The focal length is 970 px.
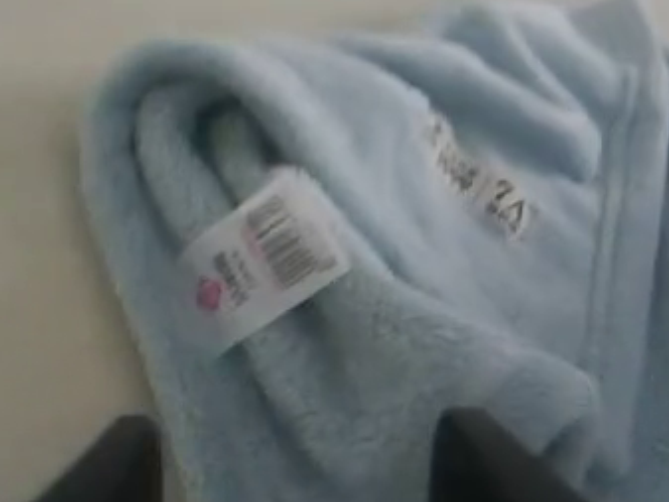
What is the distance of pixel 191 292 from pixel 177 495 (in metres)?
0.05

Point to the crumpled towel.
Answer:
(461, 292)

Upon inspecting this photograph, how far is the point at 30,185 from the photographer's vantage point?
24.3 centimetres

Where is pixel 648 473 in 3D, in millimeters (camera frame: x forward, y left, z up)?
(307, -97, -69)

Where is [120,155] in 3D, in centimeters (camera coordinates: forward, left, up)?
(26.2, 5.8, 2.6)

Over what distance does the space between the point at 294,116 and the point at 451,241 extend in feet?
0.22

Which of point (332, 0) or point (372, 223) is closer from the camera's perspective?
point (372, 223)

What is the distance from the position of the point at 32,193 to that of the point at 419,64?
15.8cm

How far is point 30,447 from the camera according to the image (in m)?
0.20

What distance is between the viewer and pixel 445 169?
0.33m

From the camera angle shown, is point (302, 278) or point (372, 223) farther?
point (372, 223)

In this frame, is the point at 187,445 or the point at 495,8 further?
the point at 495,8

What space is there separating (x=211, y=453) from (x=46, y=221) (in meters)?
0.07

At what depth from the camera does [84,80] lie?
0.891 feet

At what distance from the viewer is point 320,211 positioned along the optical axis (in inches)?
10.37

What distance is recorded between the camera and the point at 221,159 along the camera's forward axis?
0.28 meters

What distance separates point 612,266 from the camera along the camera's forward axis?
350 millimetres

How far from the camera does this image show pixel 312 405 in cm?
24.6
